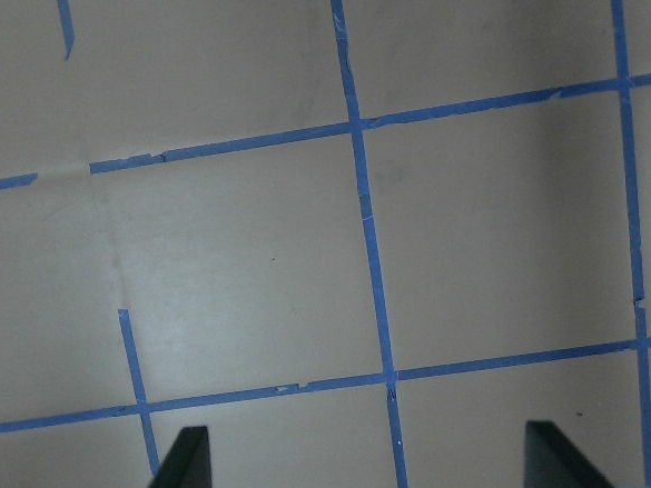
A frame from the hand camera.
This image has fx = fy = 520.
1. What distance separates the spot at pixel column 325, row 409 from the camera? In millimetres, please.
~506 millimetres.
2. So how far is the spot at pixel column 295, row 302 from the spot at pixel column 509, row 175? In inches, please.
~9.0 inches.
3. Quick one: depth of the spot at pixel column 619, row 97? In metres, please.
~0.457 metres.
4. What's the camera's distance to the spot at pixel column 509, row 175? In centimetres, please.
~47.0 centimetres.
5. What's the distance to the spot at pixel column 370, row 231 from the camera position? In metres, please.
~0.481 metres.
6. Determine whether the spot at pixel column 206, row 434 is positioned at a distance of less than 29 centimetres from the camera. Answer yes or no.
Yes.
